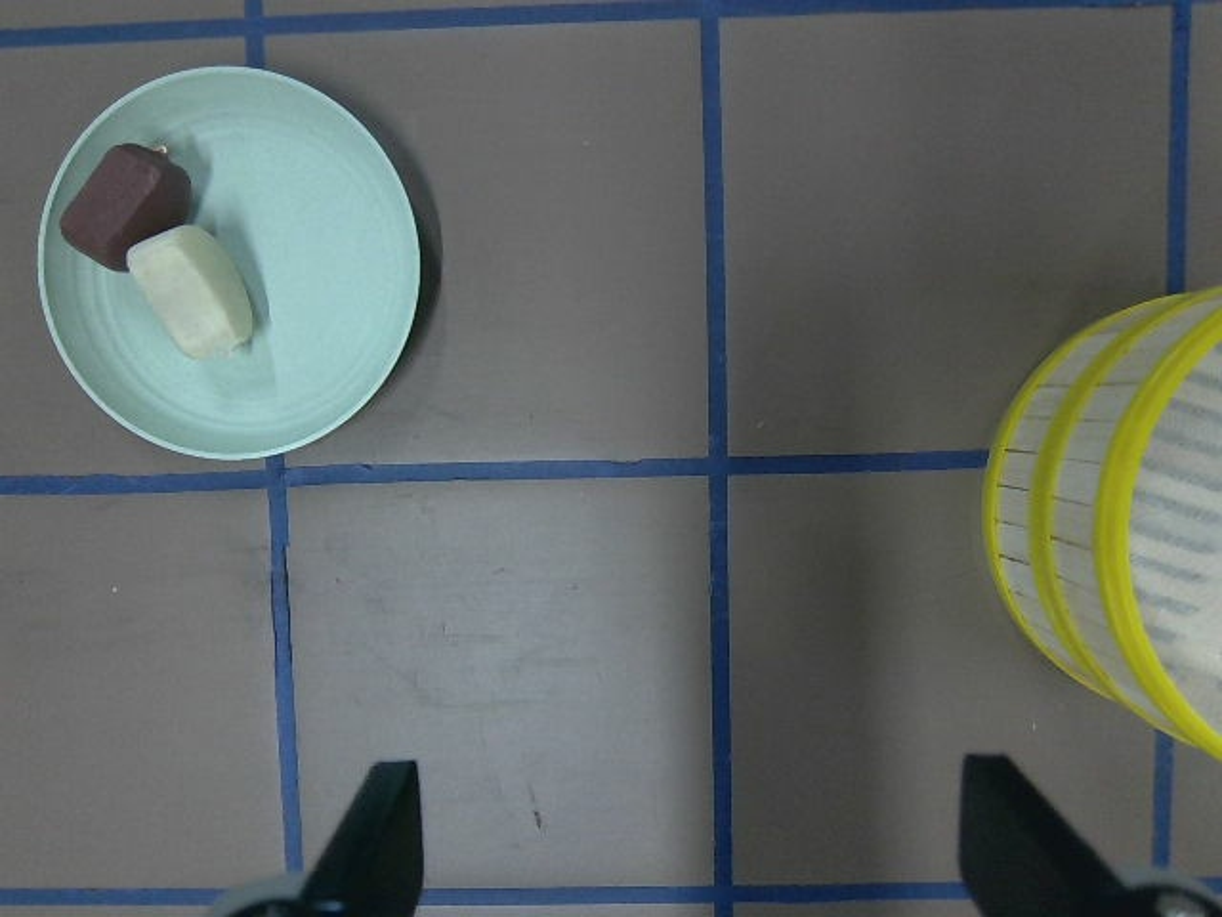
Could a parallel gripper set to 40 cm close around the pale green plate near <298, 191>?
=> Yes.
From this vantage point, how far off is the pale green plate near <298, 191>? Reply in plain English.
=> Roughly 47.1 cm from the viewpoint.
